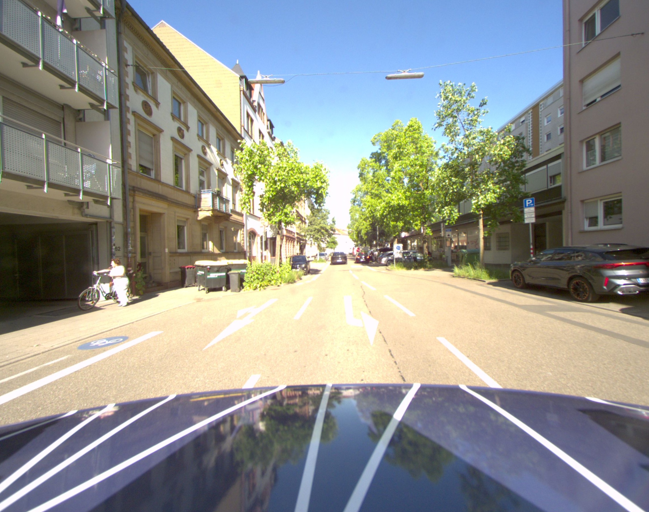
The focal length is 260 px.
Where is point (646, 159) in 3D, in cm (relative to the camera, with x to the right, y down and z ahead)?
(1161, -349, 913)

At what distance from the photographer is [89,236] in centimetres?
907

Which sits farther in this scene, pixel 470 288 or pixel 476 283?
pixel 476 283

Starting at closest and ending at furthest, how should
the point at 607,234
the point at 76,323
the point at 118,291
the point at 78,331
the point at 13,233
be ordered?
the point at 78,331
the point at 76,323
the point at 118,291
the point at 13,233
the point at 607,234

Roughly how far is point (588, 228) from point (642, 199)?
2.60 m

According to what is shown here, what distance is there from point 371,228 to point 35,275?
44409 mm

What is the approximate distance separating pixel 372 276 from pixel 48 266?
47.9 ft

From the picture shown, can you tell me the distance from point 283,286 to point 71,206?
8319 millimetres

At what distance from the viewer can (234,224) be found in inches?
781

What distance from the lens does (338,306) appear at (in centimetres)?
797

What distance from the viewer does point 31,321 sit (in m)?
7.02

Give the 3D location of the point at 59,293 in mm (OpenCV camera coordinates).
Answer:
(-9234, 1288, 9256)

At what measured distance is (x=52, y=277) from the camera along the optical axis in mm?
9283

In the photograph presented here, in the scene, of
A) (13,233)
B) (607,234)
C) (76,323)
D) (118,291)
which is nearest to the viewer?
(76,323)

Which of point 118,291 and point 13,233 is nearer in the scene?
point 118,291

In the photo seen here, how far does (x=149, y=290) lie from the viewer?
37.2 ft

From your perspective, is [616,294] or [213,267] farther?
[213,267]

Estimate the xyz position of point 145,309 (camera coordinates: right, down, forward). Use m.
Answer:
(-5.82, 1.75, 8.59)

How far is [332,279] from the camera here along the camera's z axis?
16.0 meters

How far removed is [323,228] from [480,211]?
24.7 metres

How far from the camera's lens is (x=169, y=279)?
40.1 ft

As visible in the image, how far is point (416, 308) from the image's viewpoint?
7475 millimetres

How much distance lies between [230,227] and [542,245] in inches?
961
